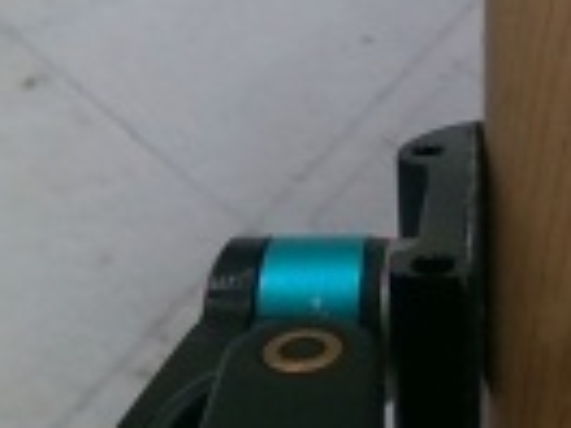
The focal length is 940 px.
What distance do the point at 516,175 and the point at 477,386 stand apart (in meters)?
0.02

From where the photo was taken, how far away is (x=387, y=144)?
16.1 cm

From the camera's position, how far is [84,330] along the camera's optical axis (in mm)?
154

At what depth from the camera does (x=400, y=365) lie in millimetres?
76

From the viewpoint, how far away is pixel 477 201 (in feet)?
0.27

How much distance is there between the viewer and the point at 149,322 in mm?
153

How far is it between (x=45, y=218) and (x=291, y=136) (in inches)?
1.62

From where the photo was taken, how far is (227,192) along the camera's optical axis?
0.16 meters

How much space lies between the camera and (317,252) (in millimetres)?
86

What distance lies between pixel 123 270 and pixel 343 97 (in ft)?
0.15

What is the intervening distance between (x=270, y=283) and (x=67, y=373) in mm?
77

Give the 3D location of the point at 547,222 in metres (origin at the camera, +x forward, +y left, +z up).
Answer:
(0.079, -0.023, -0.001)

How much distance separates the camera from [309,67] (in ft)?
0.55

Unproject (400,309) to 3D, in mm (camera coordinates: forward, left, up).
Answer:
(75, -9, -8)

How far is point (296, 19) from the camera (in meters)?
0.17

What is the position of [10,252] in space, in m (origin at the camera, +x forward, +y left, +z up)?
(0.160, 0.042, -0.006)
